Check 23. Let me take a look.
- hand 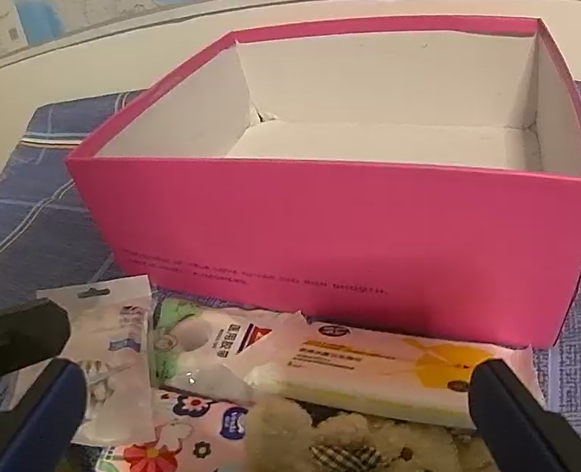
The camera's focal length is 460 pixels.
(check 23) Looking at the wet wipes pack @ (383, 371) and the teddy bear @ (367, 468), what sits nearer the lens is the teddy bear.
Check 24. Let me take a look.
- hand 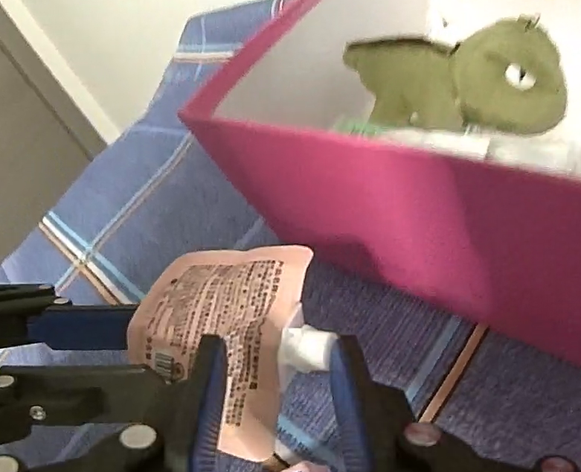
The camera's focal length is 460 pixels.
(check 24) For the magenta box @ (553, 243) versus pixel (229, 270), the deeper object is pixel (229, 270).
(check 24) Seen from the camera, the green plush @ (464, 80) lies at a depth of 21.3 cm.
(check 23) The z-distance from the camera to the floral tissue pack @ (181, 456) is 17.4 cm.
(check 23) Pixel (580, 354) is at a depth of 20.0 cm.
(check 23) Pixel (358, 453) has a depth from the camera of 15.5 cm.
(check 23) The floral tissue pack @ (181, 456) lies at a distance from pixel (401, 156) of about 29.3 cm.
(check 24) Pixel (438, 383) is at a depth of 17.7 cm.
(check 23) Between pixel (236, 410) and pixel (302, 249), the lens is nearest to pixel (236, 410).
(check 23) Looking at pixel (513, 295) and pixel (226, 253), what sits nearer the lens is pixel (513, 295).
